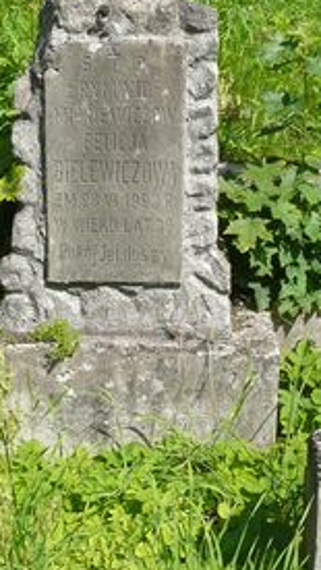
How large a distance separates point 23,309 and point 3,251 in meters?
0.43

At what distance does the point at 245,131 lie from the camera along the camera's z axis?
4.56 m

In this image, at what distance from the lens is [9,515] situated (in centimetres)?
288

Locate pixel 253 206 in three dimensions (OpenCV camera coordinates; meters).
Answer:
(0.32, -0.27, 3.94)

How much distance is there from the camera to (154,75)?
365 cm

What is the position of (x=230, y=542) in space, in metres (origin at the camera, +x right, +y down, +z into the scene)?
(0.19, 0.71, 3.27)

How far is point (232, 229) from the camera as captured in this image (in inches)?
154

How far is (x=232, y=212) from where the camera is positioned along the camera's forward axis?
403cm

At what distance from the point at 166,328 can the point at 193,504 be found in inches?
27.6

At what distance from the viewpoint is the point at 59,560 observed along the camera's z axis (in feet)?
9.77

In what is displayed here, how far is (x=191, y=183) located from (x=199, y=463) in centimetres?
90

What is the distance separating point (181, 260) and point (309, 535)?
1170 millimetres

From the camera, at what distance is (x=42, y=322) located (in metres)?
3.92

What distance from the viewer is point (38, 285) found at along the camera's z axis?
3917 mm

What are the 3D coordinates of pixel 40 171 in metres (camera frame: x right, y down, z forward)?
(-0.40, -0.38, 3.81)

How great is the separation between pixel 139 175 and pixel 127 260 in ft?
0.95

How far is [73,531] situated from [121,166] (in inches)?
49.1

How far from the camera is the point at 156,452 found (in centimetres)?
376
